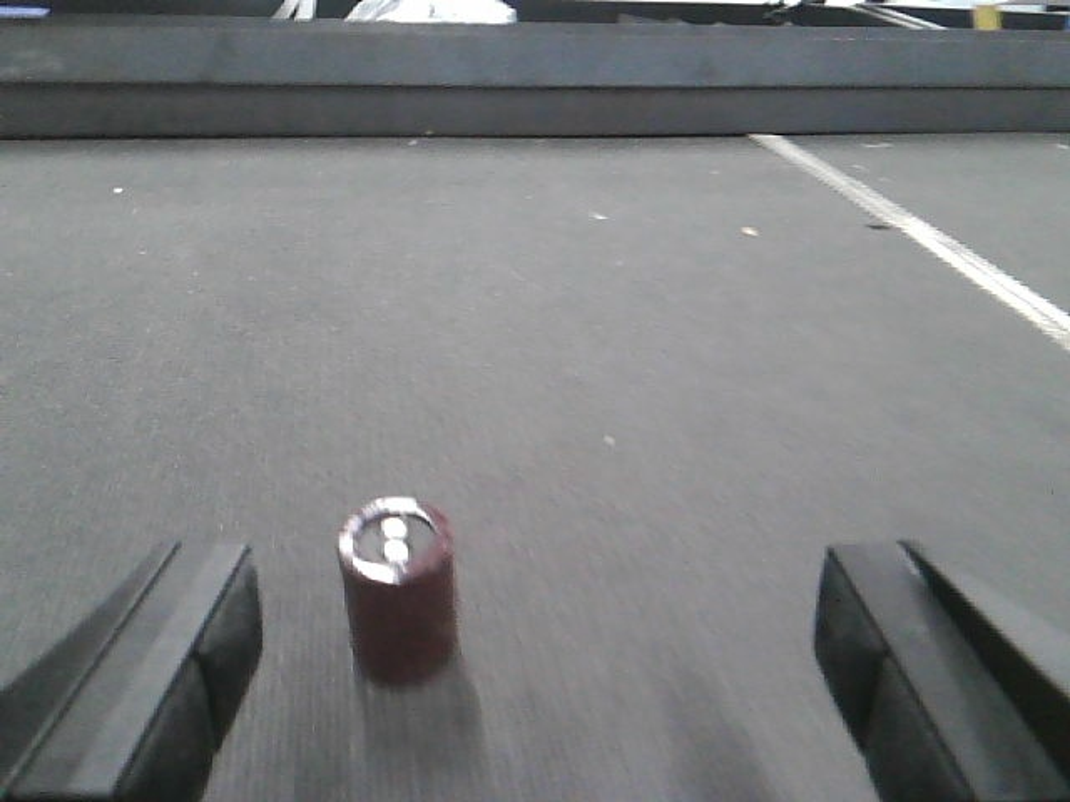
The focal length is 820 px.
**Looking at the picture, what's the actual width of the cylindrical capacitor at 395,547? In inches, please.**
1.1 inches

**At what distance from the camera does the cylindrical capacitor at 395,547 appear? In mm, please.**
204 millimeters

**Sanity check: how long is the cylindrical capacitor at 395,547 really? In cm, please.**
4.9 centimeters

